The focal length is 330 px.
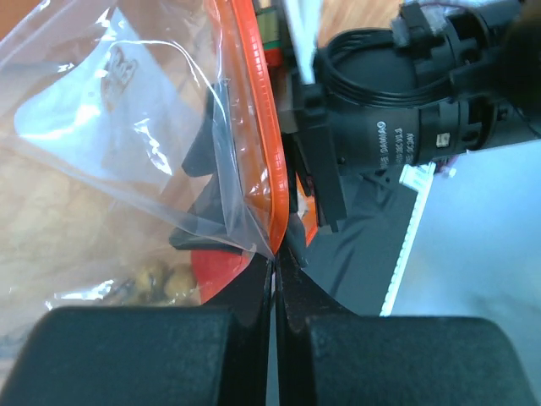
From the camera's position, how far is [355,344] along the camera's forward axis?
0.102ft

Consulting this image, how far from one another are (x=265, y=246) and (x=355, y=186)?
0.913 ft

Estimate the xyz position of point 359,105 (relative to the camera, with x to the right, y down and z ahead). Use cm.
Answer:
(3.1, -3.7, 12.2)

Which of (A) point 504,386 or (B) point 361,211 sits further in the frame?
(B) point 361,211

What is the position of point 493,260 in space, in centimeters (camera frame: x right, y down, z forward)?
(28.5, 7.3, 42.8)

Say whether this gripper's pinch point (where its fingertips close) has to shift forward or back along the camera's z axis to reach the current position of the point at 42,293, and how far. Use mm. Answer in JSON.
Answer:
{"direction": "forward", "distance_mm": 121}

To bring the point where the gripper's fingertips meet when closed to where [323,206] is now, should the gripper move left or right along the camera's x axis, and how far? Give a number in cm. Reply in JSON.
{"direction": "right", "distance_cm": 2.2}

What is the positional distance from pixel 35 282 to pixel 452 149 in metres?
0.315

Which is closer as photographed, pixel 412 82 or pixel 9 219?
pixel 412 82

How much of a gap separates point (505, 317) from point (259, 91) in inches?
18.53

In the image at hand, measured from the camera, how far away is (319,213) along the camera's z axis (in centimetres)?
15.4

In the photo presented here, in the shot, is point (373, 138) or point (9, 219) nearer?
point (373, 138)

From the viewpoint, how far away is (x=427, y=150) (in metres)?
0.128

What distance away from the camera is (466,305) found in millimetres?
401

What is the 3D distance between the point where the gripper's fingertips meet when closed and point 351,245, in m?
0.233

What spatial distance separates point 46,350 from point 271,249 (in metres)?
0.093

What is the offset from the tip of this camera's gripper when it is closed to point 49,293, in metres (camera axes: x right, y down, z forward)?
(-0.187, 0.053, 0.122)

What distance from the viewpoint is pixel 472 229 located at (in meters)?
0.428

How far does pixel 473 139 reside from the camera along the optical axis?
0.410 feet

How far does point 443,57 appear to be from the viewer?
11.3cm

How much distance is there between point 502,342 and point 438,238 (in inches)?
16.40

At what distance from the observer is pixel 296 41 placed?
10.2cm

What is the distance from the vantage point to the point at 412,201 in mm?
403

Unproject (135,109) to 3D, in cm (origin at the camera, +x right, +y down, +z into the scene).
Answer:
(-14.3, -9.7, 33.3)

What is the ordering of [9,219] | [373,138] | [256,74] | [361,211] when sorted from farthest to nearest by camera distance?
[361,211], [9,219], [373,138], [256,74]

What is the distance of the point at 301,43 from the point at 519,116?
3.12 inches

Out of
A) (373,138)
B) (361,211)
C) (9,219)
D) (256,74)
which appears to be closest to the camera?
(256,74)
